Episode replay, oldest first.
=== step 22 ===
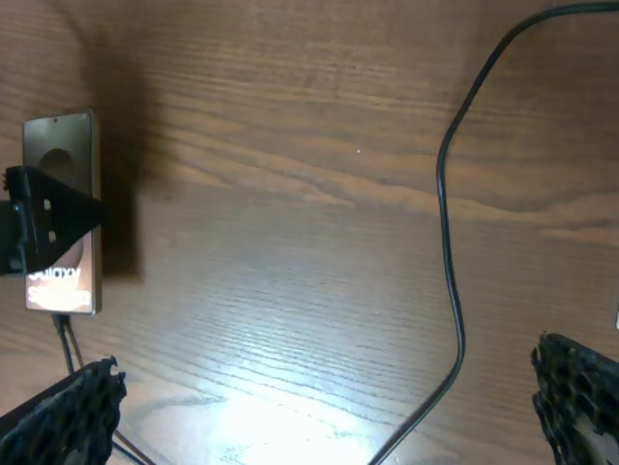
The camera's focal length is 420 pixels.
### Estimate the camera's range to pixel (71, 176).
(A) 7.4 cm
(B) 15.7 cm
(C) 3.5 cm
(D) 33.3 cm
(D) 33.3 cm

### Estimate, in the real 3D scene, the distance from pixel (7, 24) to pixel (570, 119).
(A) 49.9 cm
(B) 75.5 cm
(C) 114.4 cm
(A) 49.9 cm

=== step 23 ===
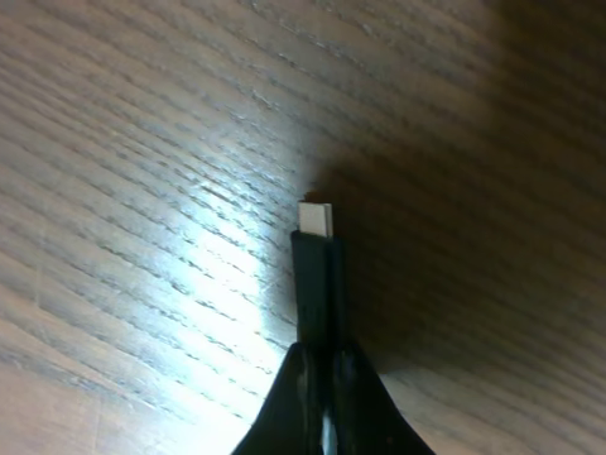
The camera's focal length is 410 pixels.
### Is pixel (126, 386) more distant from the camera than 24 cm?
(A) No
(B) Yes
(A) No

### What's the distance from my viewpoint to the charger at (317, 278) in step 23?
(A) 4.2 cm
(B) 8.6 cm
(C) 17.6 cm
(B) 8.6 cm

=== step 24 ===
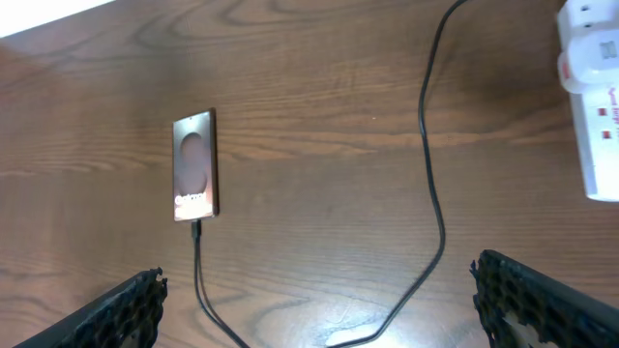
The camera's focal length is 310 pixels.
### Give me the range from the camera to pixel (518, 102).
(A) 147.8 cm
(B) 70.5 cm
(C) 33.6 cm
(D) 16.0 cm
(C) 33.6 cm

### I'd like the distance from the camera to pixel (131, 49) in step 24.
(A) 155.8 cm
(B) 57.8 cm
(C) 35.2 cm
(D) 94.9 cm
(B) 57.8 cm

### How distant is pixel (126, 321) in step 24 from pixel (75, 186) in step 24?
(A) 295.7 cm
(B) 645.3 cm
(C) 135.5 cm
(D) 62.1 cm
(D) 62.1 cm

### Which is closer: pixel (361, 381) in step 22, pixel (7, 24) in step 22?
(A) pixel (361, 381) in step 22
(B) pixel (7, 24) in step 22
(A) pixel (361, 381) in step 22

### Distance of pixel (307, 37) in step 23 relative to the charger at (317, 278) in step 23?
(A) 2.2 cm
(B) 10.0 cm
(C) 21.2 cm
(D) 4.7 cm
(D) 4.7 cm

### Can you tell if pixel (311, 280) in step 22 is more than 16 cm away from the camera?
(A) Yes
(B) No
(A) Yes

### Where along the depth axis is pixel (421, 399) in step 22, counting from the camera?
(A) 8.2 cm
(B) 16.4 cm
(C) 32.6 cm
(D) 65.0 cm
(C) 32.6 cm

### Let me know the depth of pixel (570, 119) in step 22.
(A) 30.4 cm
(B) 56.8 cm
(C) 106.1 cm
(A) 30.4 cm

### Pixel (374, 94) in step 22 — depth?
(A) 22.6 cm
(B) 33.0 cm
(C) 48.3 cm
(B) 33.0 cm

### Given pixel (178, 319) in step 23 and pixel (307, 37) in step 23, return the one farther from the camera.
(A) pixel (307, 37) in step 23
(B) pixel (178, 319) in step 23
(B) pixel (178, 319) in step 23

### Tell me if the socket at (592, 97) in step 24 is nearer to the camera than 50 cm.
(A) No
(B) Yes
(B) Yes

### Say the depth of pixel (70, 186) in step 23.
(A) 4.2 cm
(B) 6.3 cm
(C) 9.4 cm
(C) 9.4 cm

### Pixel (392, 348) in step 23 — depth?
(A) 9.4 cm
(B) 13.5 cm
(A) 9.4 cm

